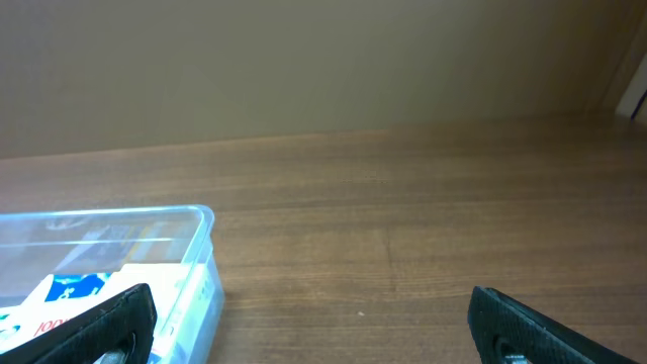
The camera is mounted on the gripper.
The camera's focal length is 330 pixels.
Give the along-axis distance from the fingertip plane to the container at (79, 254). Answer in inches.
7.1
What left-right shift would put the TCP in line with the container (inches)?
left by 9.1
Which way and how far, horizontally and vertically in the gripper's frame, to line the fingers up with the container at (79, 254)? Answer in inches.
left by 9.1, down by 4.8
